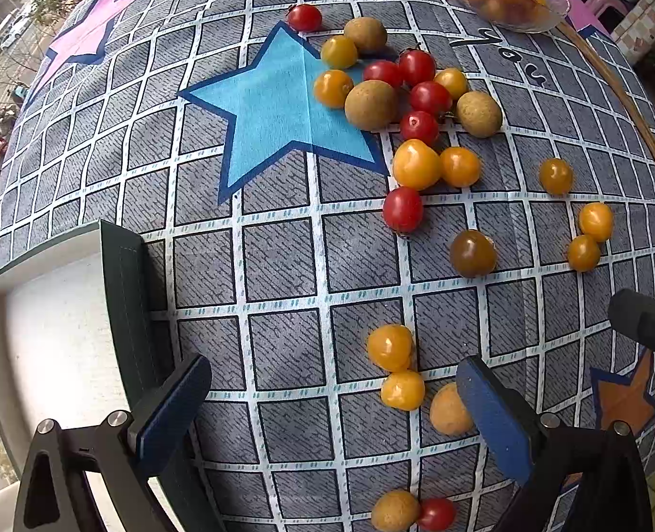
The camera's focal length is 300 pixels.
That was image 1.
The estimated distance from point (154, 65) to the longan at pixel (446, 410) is 29 centimetres.
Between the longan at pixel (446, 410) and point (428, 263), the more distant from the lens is point (428, 263).
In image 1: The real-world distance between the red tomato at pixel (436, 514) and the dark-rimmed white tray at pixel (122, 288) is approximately 20 centimetres.
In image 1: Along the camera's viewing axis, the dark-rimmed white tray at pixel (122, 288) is 12 centimetres out.
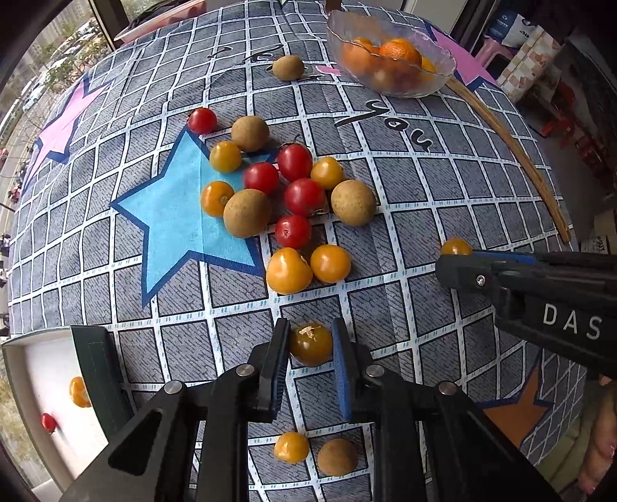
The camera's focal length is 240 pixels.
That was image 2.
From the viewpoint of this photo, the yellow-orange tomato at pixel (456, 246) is 13 centimetres away.
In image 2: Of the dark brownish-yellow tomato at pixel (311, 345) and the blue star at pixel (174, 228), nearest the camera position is the dark brownish-yellow tomato.
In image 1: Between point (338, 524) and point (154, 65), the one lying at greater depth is point (154, 65).
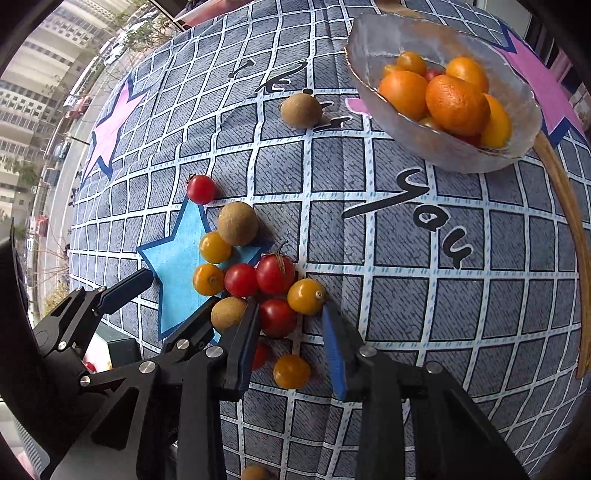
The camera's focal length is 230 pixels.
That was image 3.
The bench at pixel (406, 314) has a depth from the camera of 12 centimetres.
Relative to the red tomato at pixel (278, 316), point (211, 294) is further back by 2 centimetres.
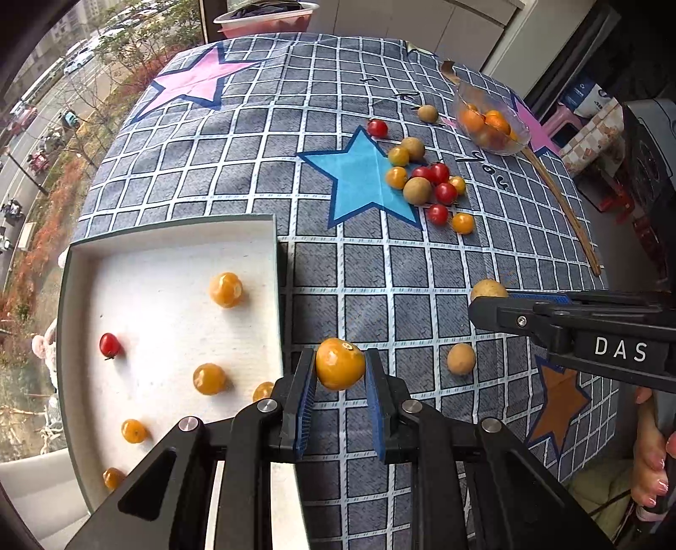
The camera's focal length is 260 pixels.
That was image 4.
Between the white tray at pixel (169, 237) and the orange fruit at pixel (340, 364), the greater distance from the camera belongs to the white tray.
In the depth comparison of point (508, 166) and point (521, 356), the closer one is point (521, 356).
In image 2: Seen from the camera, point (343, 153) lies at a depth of 16 centimetres.
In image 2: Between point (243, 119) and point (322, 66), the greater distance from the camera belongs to point (322, 66).
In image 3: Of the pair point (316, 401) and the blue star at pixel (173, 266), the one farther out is the blue star at pixel (173, 266).
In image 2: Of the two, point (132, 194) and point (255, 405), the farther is point (132, 194).
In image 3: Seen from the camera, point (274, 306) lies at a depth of 12 centimetres.
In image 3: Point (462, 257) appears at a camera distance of 11 centimetres.
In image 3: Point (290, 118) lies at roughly 13 centimetres from the camera.
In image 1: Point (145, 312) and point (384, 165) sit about 15 centimetres from each other.
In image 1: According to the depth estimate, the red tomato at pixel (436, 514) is 11 centimetres from the camera.
